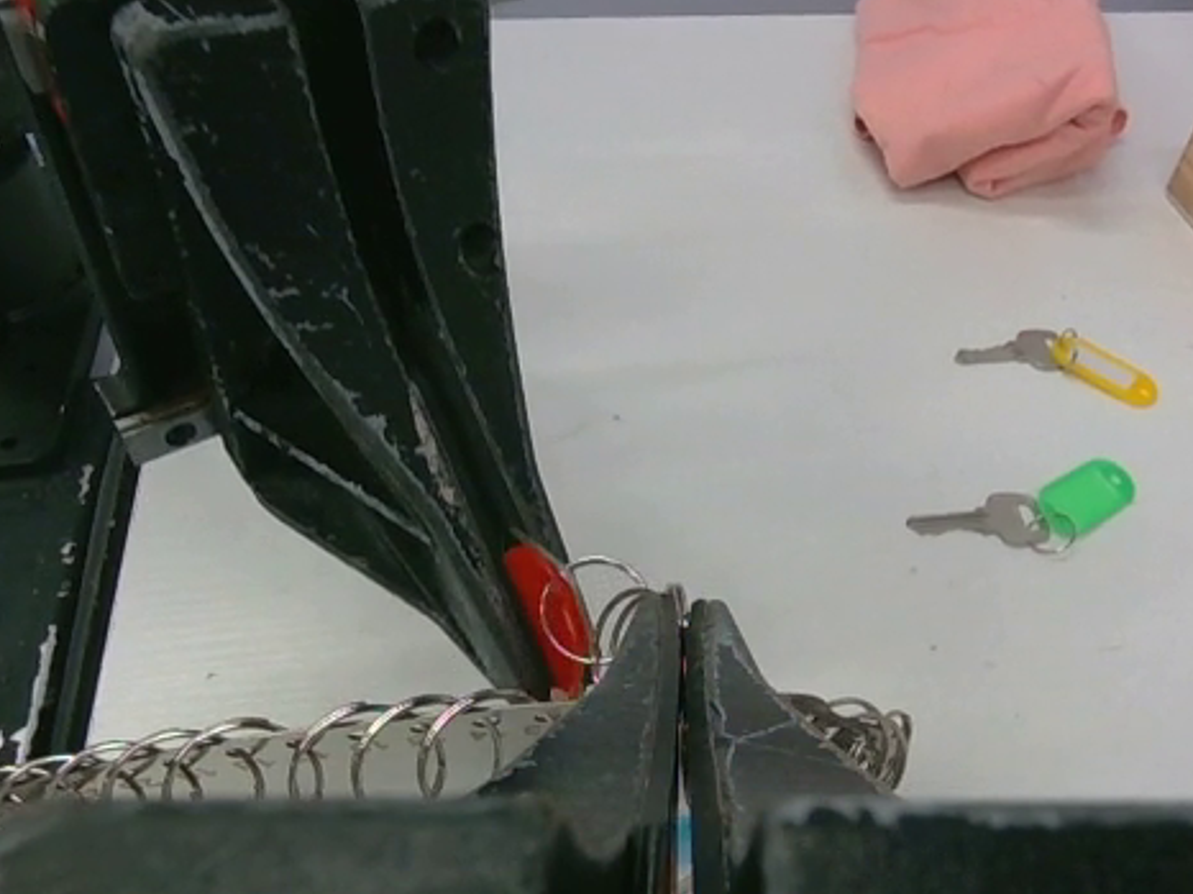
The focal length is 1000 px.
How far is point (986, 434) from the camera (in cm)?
40.3
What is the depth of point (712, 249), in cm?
46.7
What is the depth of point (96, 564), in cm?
33.1
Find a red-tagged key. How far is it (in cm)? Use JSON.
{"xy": [551, 603], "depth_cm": 17.2}
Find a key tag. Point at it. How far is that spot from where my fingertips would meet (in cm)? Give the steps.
Where the fingertips would meet: at (688, 618), depth ≈ 14.9 cm
Key tag: at (1114, 375), depth ≈ 43.1 cm
Ahead = object depth − fingertip depth = 43.1 − 14.9 = 28.2 cm
Right of the fingertips ≈ 18.1 cm
Down from the fingertips ≈ -7.3 cm
Total distance = √(ahead² + right² + down²) = √(28.2² + 18.1² + (-7.3)²) = 34.3 cm
